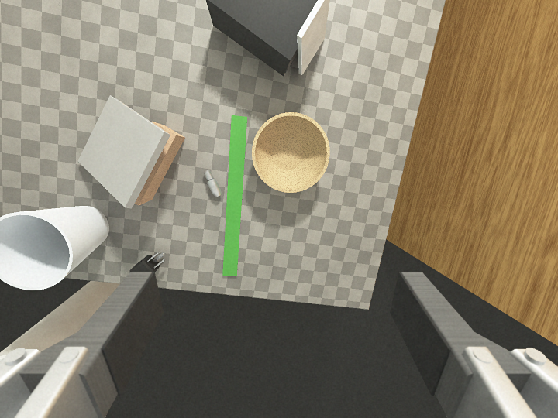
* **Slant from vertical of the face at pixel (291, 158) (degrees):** 90
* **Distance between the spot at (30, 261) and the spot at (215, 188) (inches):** 9
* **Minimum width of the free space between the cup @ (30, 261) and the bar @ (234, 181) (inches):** 6
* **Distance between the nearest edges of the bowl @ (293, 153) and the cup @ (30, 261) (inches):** 8
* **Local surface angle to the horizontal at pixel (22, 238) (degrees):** 83
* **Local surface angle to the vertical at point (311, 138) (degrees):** 37
